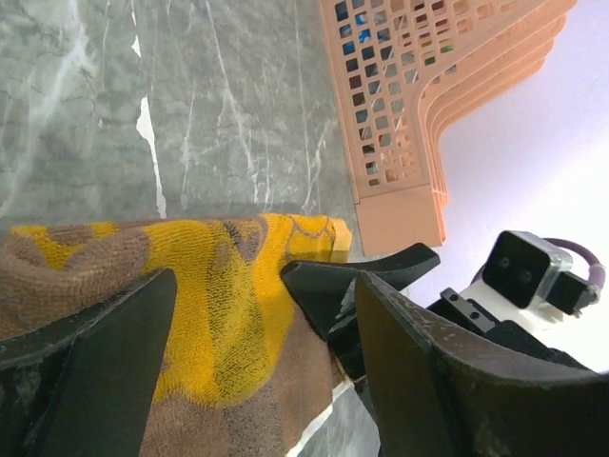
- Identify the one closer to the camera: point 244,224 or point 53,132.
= point 53,132
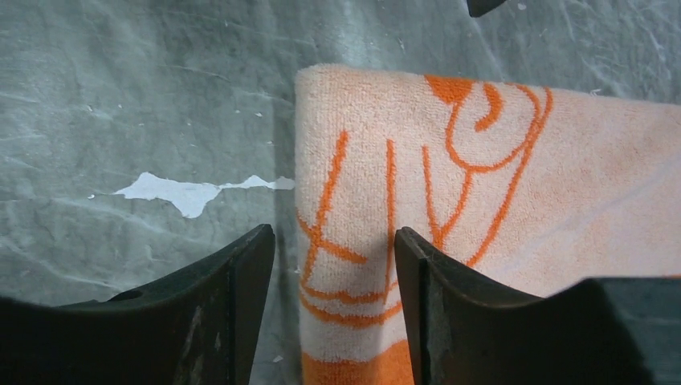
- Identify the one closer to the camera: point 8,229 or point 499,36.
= point 8,229
